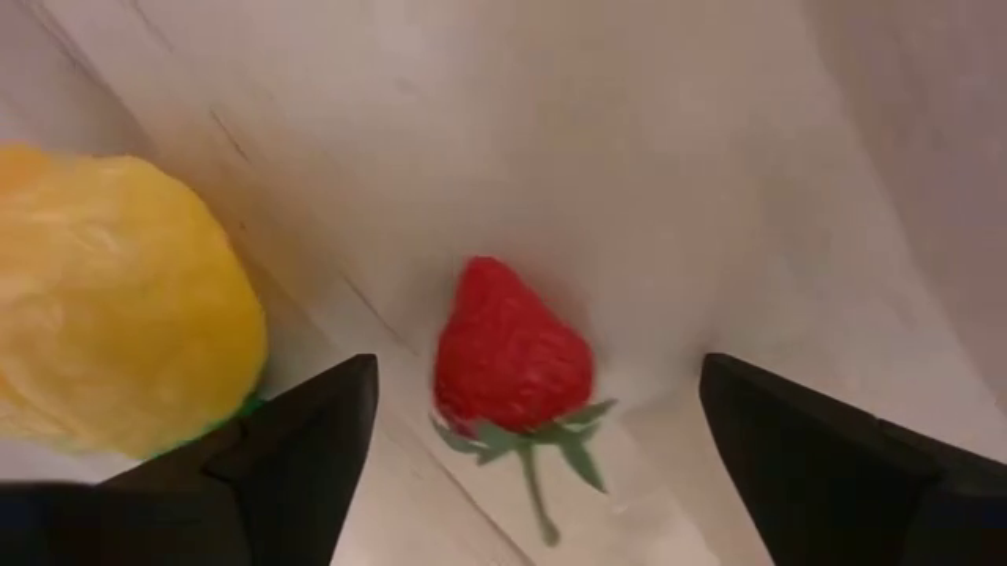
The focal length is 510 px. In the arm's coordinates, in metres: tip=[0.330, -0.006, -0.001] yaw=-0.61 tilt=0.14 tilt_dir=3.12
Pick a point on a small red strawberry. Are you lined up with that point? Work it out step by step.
Small red strawberry: pixel (512, 360)
Spot straight below the gripper: (549, 374)
Error right in the picture ≈ -0.007 m
Error up in the picture ≈ 0.015 m
Picture right, in the arm's axes = (cos(yaw), sin(yaw)) = (cos(-0.61), sin(-0.61)) = (0.820, -0.573)
Picture up, in the arm's axes = (-sin(yaw), cos(yaw)) = (0.573, 0.820)
Move = error right × picture right + error up × picture up = -0.007 × (0.820, -0.573) + 0.015 × (0.573, 0.820) = (0.003, 0.016) m
Goal = tip + move = (0.330, -0.006) + (0.003, 0.016) = (0.333, 0.010) m
Distance to move = √(0.003² + 0.016²) = 0.016 m
Lined up (within 0.02 m)? 0.016 < 0.02, so yes
